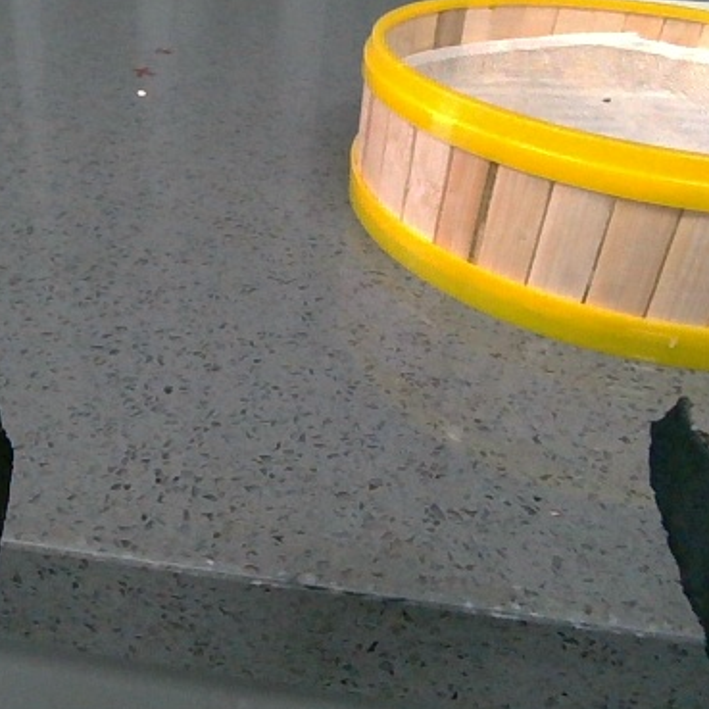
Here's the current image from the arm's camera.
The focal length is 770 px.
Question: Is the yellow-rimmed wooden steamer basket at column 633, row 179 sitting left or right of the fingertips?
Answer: right

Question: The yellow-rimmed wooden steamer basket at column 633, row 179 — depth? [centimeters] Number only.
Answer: 21.2

